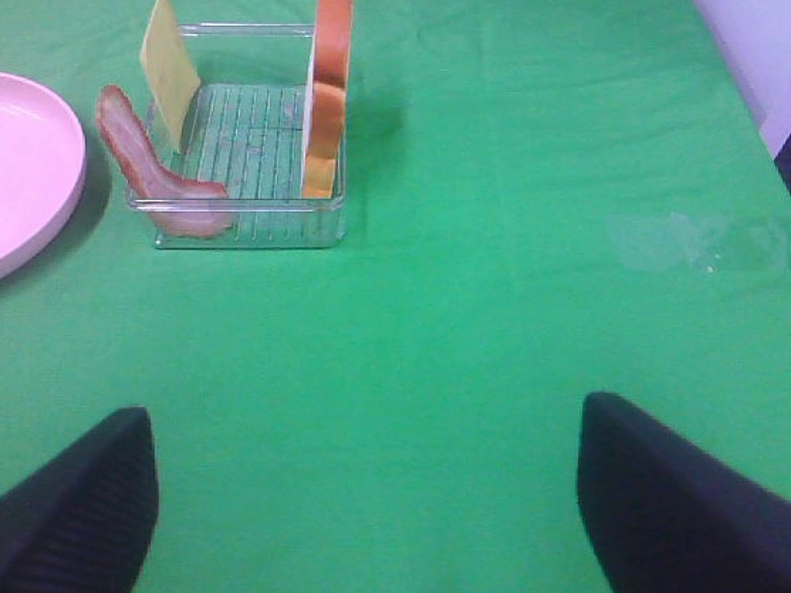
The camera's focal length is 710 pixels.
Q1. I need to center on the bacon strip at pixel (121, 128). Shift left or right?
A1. Left

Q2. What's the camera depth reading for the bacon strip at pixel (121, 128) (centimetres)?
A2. 42.2 cm

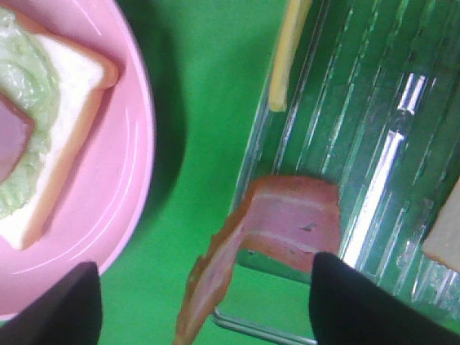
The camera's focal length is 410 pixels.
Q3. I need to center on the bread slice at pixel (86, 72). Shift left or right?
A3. Left

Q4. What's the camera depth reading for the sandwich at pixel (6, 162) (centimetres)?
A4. 19.5 cm

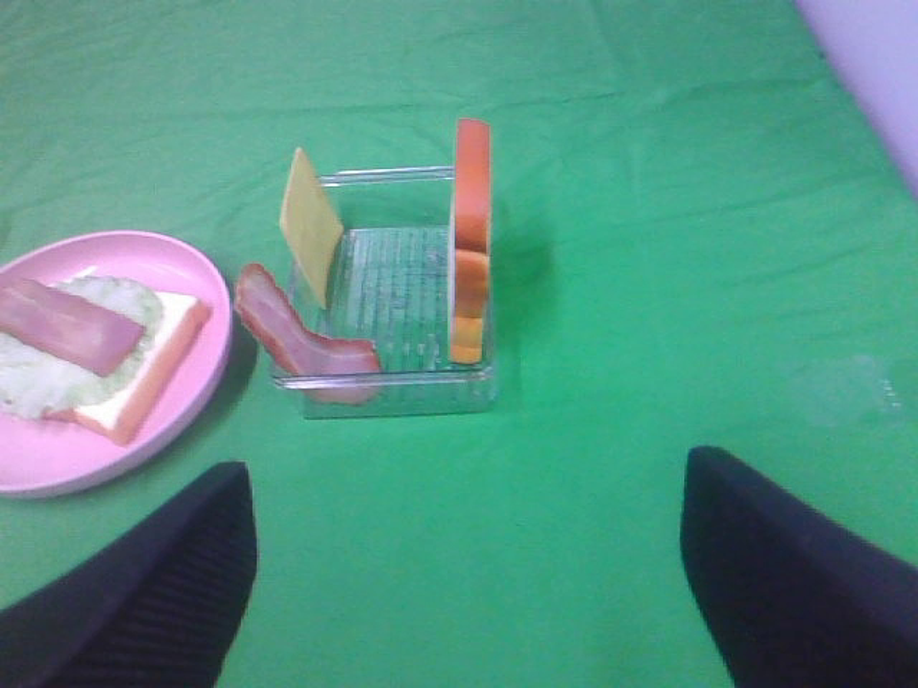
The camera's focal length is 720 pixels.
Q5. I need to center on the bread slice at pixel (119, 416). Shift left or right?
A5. Left

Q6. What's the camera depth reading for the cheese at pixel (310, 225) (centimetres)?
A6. 50.6 cm

